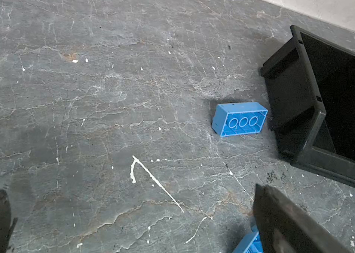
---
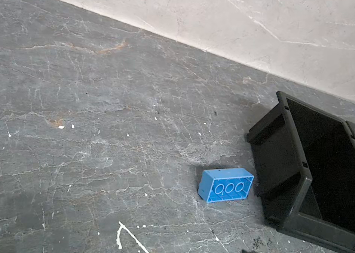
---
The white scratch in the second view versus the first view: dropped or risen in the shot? Dropped
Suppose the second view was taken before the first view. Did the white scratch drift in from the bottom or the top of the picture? The bottom
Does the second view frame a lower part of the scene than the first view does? No
